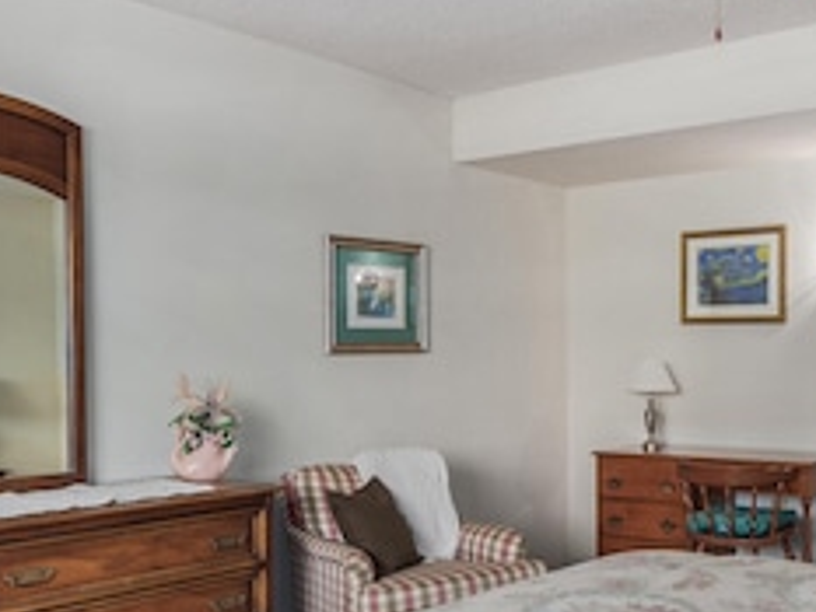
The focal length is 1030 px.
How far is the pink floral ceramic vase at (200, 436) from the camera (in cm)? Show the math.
Edges: (205, 385), (205, 484)
Real size: about 33.7 cm
Apparent size = 484 - 385 = 99 px
Distance from the camera = focal length * real size / apparent size = 1030 * 33.7 / 99 = 350.6 cm
